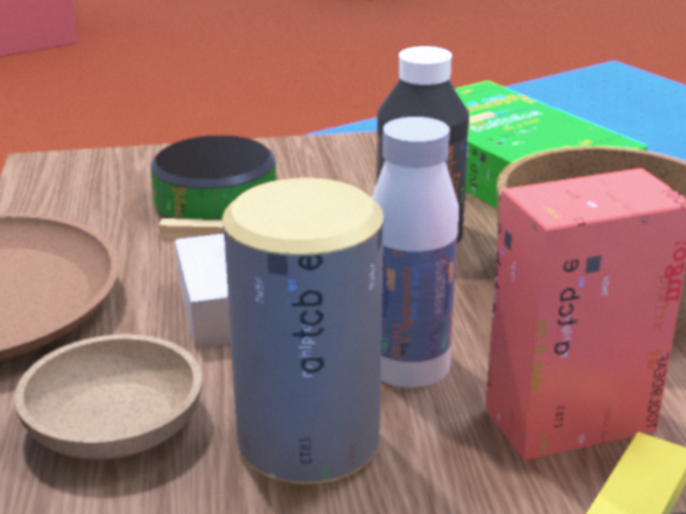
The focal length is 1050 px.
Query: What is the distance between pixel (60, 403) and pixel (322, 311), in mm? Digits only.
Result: 168
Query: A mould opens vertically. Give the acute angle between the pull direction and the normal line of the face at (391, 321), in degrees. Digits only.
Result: 90
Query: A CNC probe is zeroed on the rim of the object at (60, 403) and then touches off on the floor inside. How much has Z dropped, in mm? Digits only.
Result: 19
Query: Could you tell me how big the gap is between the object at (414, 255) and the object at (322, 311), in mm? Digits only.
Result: 29
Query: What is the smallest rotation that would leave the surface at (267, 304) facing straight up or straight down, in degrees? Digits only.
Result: 90
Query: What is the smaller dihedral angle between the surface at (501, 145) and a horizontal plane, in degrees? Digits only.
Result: 0
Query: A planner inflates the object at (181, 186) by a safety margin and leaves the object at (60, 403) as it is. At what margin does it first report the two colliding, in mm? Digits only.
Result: 161
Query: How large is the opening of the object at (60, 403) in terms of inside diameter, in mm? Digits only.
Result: 80
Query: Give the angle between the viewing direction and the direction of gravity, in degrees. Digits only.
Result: 62
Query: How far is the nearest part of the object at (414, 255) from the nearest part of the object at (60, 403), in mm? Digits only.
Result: 88
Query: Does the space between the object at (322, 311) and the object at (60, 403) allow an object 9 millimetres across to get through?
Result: yes
